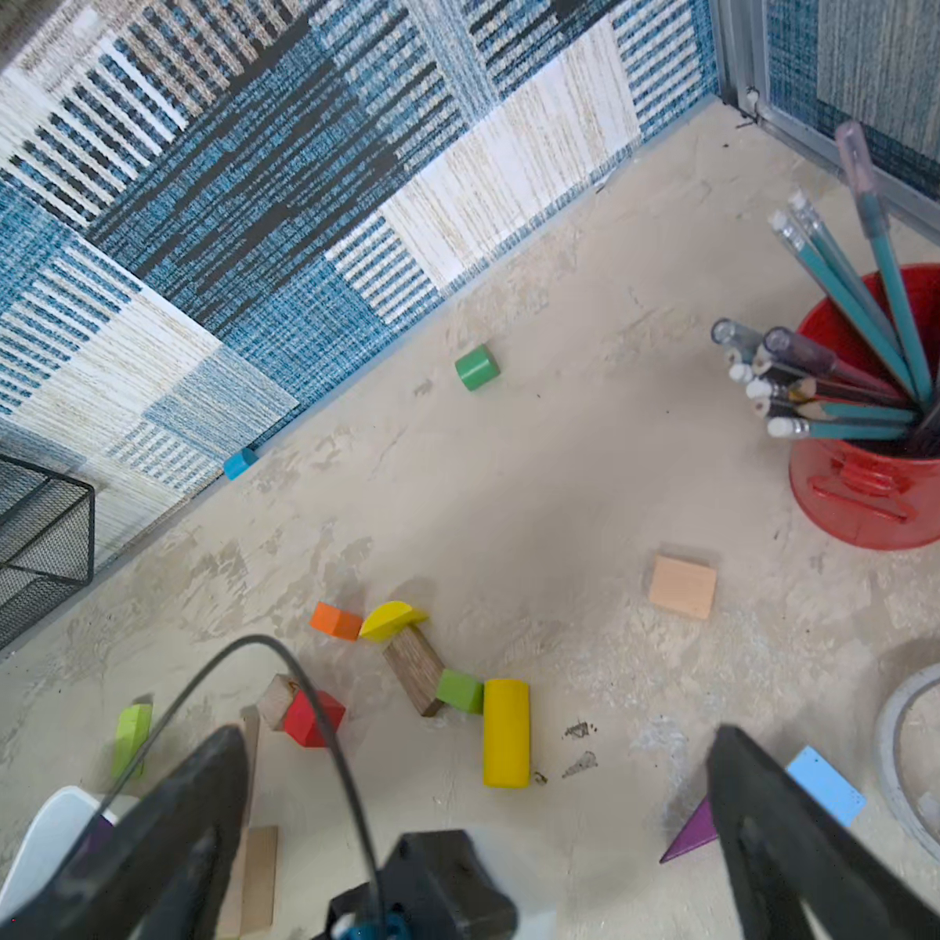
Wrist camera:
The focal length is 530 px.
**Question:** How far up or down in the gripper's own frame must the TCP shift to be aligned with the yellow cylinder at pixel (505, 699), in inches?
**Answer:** down 7.6 in

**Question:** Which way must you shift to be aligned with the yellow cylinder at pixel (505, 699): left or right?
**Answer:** right

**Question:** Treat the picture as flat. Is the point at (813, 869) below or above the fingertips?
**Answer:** below

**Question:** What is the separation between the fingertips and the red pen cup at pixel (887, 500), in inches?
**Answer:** 9.5 in

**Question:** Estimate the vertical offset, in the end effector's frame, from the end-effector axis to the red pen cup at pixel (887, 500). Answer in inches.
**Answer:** down 1.3 in

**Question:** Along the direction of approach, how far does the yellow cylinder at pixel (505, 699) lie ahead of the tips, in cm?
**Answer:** 18.2 cm

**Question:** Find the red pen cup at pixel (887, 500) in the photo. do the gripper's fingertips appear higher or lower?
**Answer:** lower

